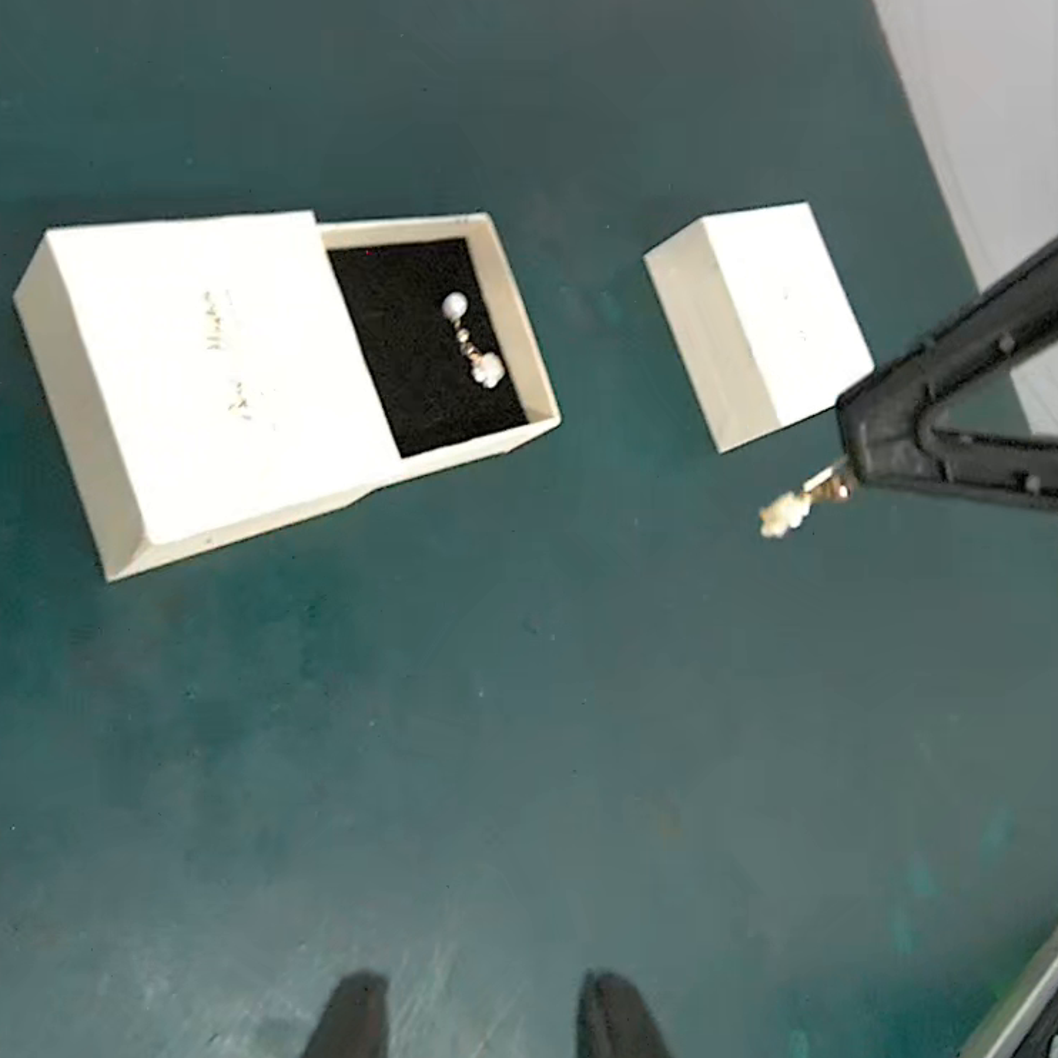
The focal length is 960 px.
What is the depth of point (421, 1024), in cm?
27.0
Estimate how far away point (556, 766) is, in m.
0.322
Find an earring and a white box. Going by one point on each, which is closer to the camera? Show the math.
Earring: pixel (479, 362), depth ~ 32.1 cm
White box: pixel (774, 351), depth ~ 40.9 cm
Comparison: 32.1 < 40.9
Answer: earring
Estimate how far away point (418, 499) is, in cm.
31.6
